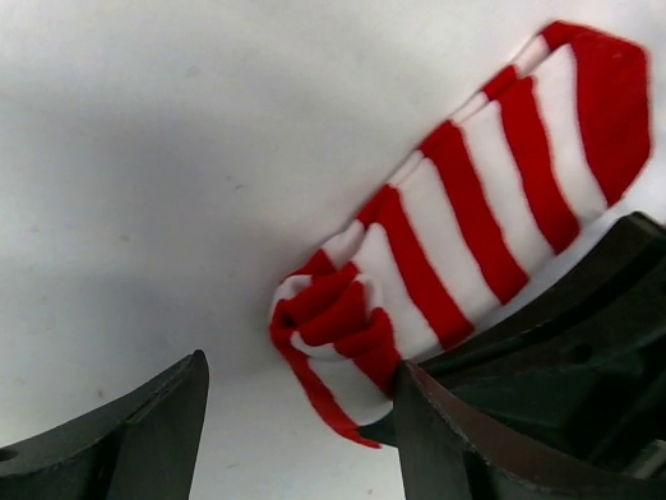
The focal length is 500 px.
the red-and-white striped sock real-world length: 17.4 cm
